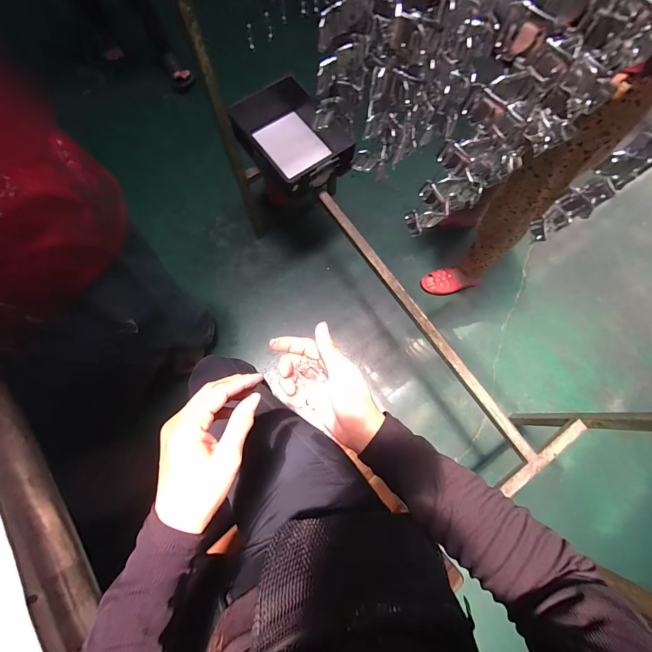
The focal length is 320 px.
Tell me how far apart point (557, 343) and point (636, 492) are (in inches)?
22.44

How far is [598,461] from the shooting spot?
1.121m

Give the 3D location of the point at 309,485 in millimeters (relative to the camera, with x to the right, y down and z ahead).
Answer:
(-21, 205, 408)

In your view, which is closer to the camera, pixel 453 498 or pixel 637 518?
pixel 453 498

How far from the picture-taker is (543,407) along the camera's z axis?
3.833 feet

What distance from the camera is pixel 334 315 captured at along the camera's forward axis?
50.20 inches

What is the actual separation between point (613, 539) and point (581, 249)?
1109 mm

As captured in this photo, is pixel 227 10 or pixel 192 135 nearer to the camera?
pixel 227 10

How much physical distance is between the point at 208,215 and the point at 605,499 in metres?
1.870

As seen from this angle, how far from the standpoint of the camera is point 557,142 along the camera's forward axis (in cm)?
47.9

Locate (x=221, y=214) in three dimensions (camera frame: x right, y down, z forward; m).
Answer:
(-0.468, -0.497, 1.418)

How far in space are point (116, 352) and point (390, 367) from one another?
873mm

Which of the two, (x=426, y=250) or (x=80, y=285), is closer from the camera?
(x=80, y=285)

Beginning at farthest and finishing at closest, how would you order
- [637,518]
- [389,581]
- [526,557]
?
[637,518] > [389,581] > [526,557]

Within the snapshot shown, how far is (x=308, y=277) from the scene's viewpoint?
1.312m

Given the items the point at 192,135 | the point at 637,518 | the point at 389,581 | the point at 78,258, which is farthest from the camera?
the point at 192,135

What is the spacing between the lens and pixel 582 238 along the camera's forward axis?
4.510 feet

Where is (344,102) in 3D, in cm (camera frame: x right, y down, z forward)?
(2.7, -32.4, 46.1)

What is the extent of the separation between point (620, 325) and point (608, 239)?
1.202 ft

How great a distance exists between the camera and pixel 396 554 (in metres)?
0.310

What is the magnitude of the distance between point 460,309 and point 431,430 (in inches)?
19.25

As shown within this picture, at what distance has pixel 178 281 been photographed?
1.172 m

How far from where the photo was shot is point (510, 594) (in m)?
0.271
